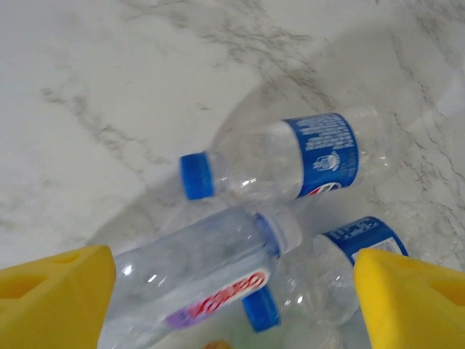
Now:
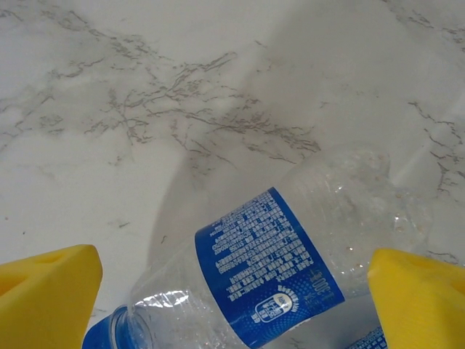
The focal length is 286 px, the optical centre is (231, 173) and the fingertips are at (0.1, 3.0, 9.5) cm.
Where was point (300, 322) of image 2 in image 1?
[330, 182]
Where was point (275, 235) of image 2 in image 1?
[337, 127]
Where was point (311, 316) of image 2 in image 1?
[337, 181]
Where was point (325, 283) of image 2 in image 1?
[354, 159]
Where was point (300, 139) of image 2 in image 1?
[331, 105]
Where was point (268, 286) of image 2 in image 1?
[327, 150]
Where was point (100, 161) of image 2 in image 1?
[204, 60]
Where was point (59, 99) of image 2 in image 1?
[190, 6]
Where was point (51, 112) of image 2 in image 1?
[181, 11]
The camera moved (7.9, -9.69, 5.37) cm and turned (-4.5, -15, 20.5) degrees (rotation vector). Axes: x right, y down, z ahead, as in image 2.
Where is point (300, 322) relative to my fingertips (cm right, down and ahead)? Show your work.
In image 1: (330, 182)
Lens distortion: small
Without the rotation = (330, 182) rotated by (4.5, 15, -20.5) degrees = (416, 105)
Parallax in y = 105 - 322 = -217 px
Pixels from centre = 105 - 173 = -68 px
Depth = (focal length * move down - pixels from centre * move ahead) / parallax = (286 * (-9.69) - (-68) * 5.37) / (-217) = (-2771.34 - (-365.16)) / (-217) = -2406.18 / (-217) = 11.1 cm
Right of the camera = (x - centre x) * depth / focal length = (300 - 231) * 11.1 / 286 = 2.7 cm
Down from the camera = (y - centre y) * depth / focal length = (322 - 173) * 11.1 / 286 = 5.8 cm
Offset = (right, down, depth) - fingertips = (2.7, 5.8, 11.1) - (0.1, 3.0, 9.5) = (2.6, 2.8, 1.6) cm
Between the fingers? no
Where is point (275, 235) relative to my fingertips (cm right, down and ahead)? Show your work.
In image 1: (337, 127)
Lens distortion: small
Without the rotation = (337, 127) rotated by (4.5, 15, -20.5) degrees = (403, 41)
Parallax in y = 41 - 235 = -194 px
Pixels from centre = 41 - 173 = -132 px
Depth = (focal length * move down - pixels from centre * move ahead) / parallax = (286 * (-9.69) - (-132) * 5.37) / (-194) = (-2771.34 - (-708.84)) / (-194) = -2062.5 / (-194) = 10.6 cm
Right of the camera = (x - centre x) * depth / focal length = (275 - 231) * 10.6 / 286 = 1.6 cm
Down from the camera = (y - centre y) * depth / focal length = (235 - 173) * 10.6 / 286 = 2.3 cm
Offset = (right, down, depth) - fingertips = (1.6, 2.3, 10.6) - (0.1, 3.0, 9.5) = (1.5, -0.7, 1.1) cm
Between the fingers? maybe
